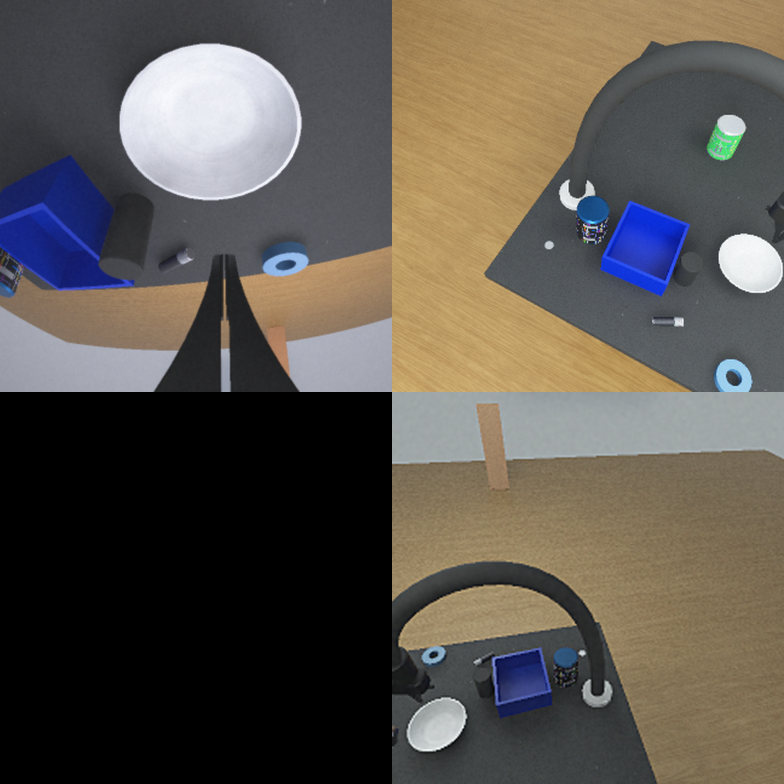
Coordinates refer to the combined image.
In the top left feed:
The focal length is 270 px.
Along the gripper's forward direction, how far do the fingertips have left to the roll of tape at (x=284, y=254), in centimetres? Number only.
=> 14.1
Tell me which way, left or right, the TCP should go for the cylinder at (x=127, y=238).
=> left
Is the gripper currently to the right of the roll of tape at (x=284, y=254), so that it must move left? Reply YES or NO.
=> NO
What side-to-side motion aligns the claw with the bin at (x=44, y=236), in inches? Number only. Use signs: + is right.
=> -10.6
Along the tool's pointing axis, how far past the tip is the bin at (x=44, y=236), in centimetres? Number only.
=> 14.2
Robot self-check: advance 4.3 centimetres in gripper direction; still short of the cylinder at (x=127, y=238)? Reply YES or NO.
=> YES
